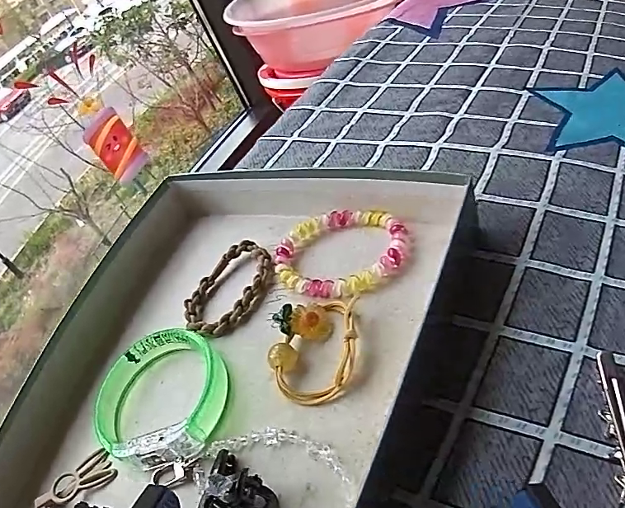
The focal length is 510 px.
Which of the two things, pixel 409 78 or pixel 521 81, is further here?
pixel 409 78

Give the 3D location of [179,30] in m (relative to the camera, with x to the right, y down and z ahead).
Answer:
(-0.319, -0.550, 1.116)

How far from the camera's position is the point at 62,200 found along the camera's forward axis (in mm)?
919

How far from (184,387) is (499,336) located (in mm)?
157

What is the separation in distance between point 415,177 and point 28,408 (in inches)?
9.85

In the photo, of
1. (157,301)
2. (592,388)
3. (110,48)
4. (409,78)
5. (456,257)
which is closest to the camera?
(592,388)

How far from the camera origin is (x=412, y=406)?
0.628 ft

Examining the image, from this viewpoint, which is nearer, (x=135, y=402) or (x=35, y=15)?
(x=135, y=402)

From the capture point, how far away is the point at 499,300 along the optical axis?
8.95 inches

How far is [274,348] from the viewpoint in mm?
231

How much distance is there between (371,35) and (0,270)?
75.3 cm

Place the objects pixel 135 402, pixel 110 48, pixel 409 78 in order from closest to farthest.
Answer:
pixel 135 402, pixel 409 78, pixel 110 48

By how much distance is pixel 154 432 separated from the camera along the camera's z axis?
0.216 meters

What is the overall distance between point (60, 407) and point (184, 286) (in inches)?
4.20

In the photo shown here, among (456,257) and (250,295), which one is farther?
(250,295)

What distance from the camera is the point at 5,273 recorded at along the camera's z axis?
0.830 meters

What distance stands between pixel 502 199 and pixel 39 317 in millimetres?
913

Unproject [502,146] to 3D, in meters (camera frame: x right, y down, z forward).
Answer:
(0.118, -0.072, 0.303)

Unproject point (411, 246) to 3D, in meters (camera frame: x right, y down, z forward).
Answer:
(0.052, -0.004, 0.263)

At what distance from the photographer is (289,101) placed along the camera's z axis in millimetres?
1090

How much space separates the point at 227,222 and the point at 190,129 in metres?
0.934

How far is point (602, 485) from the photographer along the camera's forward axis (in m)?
0.152

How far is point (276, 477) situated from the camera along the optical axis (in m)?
0.197
